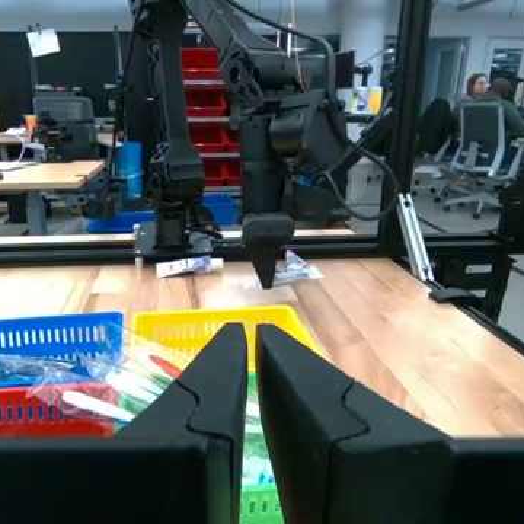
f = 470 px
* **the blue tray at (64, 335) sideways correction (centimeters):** left: 14.2
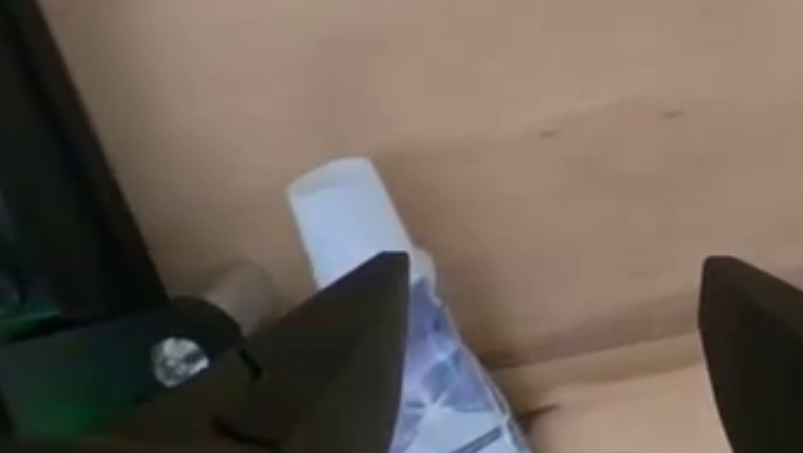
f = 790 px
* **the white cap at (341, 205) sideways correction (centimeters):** left: 3.6
